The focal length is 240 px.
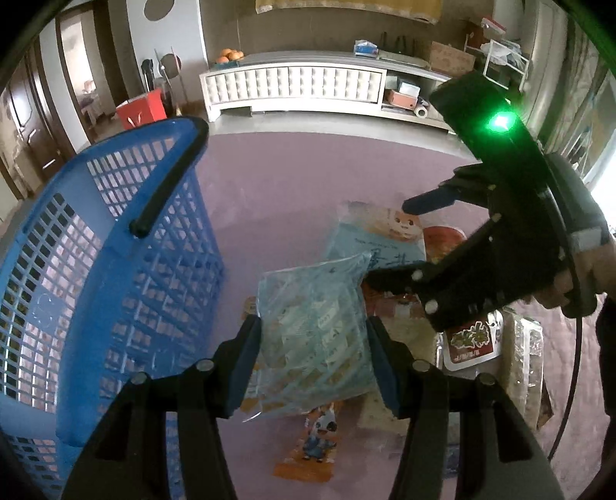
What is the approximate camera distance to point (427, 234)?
20.5 centimetres

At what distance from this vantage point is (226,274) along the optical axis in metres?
0.194

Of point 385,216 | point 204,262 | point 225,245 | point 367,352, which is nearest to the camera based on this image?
point 367,352

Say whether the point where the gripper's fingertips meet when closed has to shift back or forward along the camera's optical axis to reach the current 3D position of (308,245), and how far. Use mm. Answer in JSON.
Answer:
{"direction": "forward", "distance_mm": 79}

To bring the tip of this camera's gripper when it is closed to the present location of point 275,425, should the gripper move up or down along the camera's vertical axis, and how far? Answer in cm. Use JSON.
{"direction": "down", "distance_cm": 7.8}

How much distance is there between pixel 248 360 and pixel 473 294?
0.346 feet

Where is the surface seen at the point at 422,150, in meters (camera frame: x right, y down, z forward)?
(0.169, -0.166, 0.307)

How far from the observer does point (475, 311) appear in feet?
0.298

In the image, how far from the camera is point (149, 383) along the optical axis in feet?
0.191

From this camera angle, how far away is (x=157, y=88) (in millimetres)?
1150

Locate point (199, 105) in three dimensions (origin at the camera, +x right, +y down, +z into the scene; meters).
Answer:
(-0.888, -1.201, 1.420)

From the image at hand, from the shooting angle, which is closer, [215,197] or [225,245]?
[225,245]

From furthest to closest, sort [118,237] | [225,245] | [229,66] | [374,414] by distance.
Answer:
[229,66] > [225,245] > [374,414] > [118,237]

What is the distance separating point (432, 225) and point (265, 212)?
17.3 cm

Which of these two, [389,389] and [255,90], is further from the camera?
[255,90]

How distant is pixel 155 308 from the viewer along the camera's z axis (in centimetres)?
9.2

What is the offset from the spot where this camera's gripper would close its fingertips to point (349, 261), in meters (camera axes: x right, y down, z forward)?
(0.023, -0.033, 0.007)

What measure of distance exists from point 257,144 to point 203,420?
13.29 inches

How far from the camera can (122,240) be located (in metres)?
0.061

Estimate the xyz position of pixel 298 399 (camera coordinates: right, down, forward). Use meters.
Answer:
(-0.006, 0.070, 0.101)

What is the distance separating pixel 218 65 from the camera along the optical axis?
1024 mm

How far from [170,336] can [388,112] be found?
60.75 inches

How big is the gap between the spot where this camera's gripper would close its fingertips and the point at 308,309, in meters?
0.018

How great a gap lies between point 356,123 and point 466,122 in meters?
1.400

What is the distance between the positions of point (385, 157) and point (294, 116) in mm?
1241

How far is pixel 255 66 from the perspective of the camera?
39.41 inches

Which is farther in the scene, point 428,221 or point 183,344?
point 428,221
